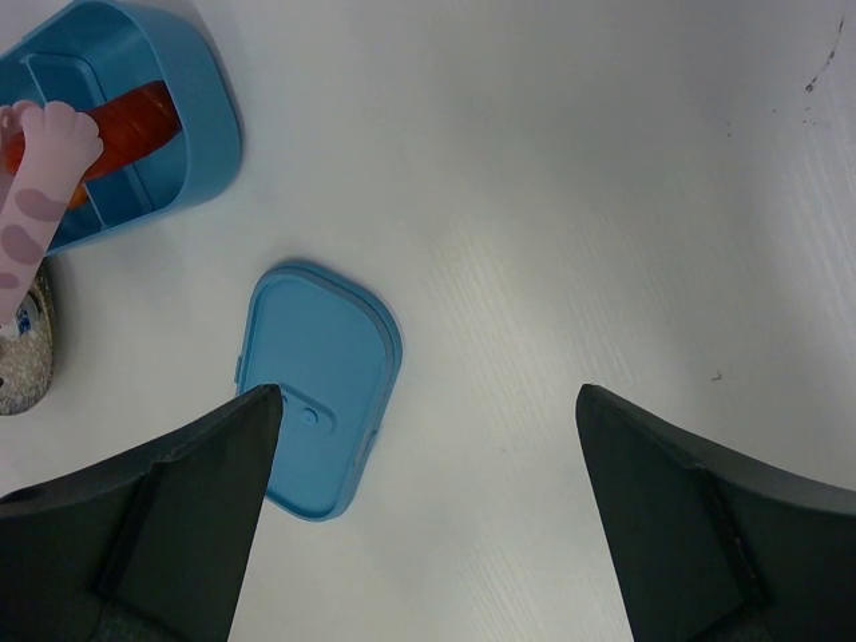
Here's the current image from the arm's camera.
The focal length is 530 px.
Prompt: Suppose the round speckled grey plate at column 24, row 355 gets bumped rightward in the photo. Does that move it toward the centre?
Response: yes

Prompt: The round speckled grey plate at column 24, row 355 should sit in the middle of the final image. Adding canvas is not allowed, only trimming: which side, right or left?
Response: right

